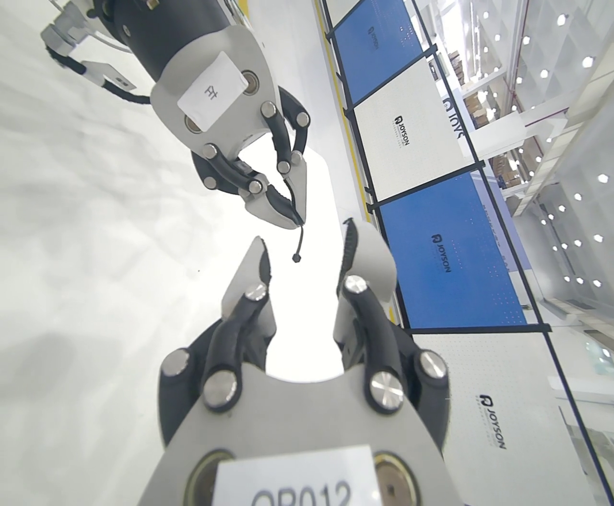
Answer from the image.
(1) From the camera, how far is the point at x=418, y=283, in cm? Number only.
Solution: 217.2
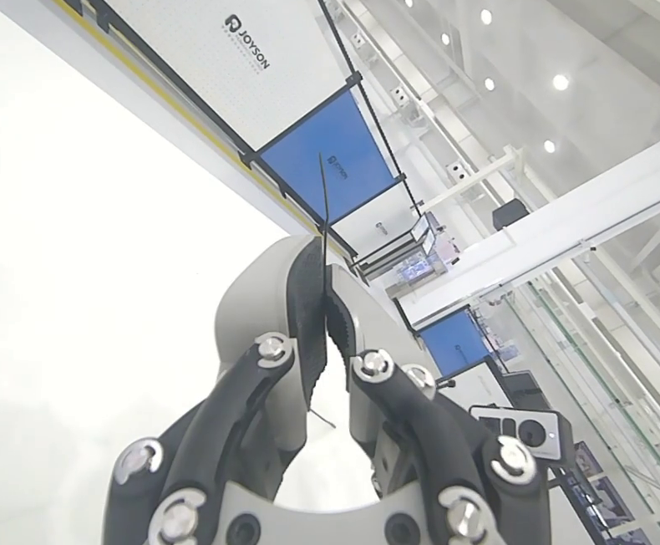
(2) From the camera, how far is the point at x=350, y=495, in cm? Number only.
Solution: 43.2
